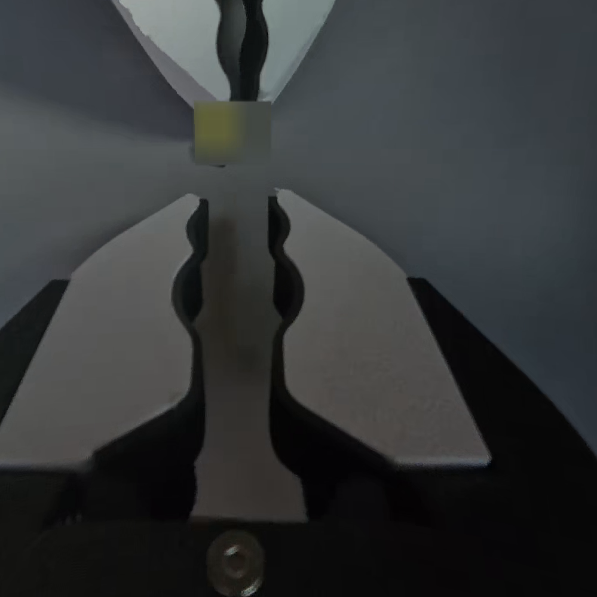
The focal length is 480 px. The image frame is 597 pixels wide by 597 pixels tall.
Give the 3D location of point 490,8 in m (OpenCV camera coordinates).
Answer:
(0.068, -0.107, 0.171)

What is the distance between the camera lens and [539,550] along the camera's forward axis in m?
0.063

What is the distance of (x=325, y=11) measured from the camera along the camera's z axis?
12.3cm

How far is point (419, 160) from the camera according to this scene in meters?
0.169

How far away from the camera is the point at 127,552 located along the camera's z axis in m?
0.053

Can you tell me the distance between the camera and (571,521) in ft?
0.215

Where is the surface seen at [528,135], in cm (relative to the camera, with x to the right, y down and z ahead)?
(7.9, -5.9, 17.3)

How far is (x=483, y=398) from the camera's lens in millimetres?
78

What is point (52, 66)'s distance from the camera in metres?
0.154

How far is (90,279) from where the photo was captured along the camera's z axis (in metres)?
0.091

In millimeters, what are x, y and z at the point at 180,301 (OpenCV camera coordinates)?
(-23, 0, 91)

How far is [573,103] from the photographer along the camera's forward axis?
17.5cm
